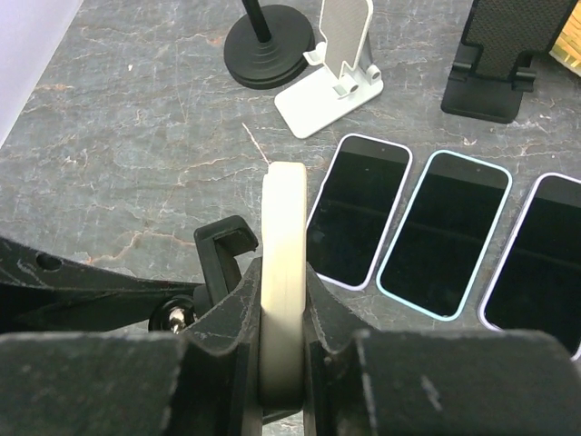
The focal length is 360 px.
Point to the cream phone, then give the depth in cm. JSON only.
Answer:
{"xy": [281, 218], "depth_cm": 11.0}

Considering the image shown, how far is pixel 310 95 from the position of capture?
39.3 cm

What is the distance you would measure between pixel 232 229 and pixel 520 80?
0.979 feet

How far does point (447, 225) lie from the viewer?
319mm

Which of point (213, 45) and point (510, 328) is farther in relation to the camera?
point (213, 45)

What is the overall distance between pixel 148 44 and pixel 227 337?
52.0 centimetres

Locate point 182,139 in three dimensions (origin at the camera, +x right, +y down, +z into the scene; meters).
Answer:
(-0.128, -0.096, 0.427)

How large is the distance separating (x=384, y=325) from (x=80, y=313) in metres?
0.249

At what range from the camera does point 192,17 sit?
47.9 cm

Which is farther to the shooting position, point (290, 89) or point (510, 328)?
point (290, 89)

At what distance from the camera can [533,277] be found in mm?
293

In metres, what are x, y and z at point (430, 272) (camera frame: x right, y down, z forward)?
(0.125, 0.048, 0.312)

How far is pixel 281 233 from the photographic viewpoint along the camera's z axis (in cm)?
10.9

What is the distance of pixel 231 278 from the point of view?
0.159 meters

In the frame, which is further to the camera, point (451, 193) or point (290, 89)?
point (290, 89)

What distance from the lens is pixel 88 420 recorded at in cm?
2.9

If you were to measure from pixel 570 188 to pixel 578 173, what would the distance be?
0.080 ft

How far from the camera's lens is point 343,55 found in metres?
0.329
